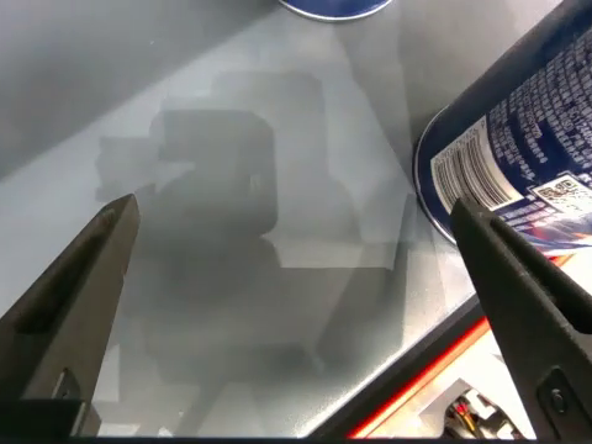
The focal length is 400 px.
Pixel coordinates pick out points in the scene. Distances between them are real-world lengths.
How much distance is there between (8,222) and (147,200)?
0.054 m

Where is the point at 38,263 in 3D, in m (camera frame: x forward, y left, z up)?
(0.145, 0.096, -0.016)

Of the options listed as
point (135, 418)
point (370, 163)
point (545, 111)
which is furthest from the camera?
point (370, 163)

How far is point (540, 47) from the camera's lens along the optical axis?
9.8cm

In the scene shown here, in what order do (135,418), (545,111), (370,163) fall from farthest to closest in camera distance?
(370,163)
(135,418)
(545,111)

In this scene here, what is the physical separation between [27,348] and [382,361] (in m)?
0.113

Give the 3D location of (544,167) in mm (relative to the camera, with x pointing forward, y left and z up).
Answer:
(101, -59, 13)

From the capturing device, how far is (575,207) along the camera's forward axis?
0.335ft

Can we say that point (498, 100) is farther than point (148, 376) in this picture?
No

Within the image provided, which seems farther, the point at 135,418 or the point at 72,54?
the point at 72,54

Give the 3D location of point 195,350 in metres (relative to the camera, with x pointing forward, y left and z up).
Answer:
(0.141, 0.036, -0.046)

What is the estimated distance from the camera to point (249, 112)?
6.55 inches

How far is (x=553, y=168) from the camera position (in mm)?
99

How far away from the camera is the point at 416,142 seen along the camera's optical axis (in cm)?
16.8

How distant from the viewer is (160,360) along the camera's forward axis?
139 mm

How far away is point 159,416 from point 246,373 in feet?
0.107

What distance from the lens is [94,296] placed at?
0.295ft

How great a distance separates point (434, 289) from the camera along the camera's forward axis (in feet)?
0.503

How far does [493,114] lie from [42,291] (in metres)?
0.120

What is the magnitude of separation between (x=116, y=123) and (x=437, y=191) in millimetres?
127

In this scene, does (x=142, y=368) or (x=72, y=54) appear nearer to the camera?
(x=142, y=368)

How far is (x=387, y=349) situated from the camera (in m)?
0.146

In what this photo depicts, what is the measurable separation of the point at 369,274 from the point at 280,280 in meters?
0.033
